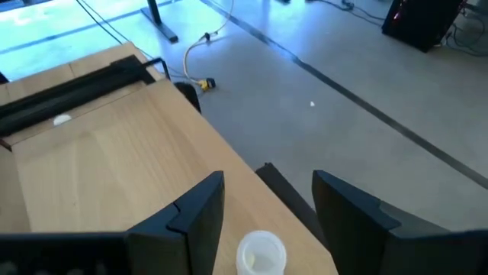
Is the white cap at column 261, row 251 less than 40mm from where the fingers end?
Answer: No
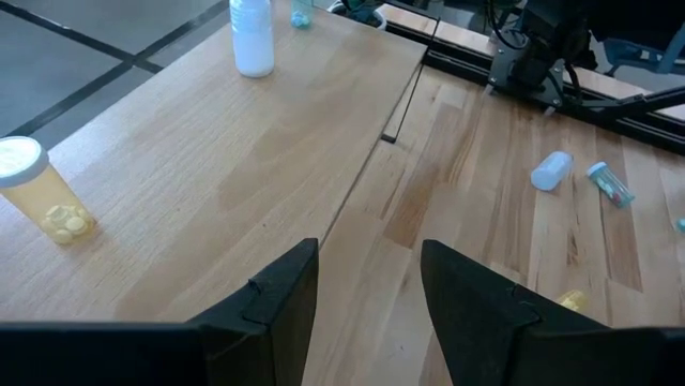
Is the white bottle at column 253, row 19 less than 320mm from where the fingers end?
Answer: Yes
